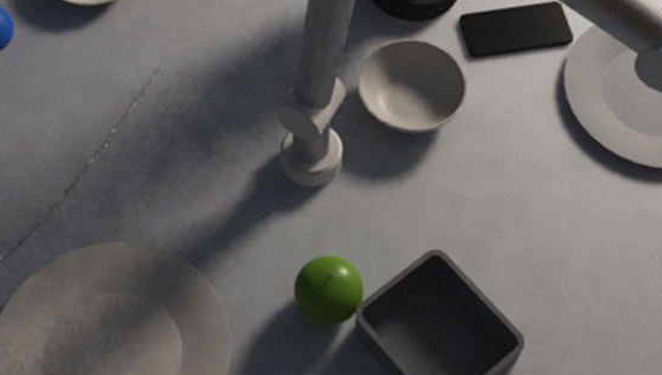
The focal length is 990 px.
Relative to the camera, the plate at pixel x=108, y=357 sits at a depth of 4 feet.
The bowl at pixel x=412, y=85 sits 4 feet from the camera.
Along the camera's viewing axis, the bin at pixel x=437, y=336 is 4 feet out.
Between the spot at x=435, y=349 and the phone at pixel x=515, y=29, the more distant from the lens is the phone at pixel x=515, y=29.
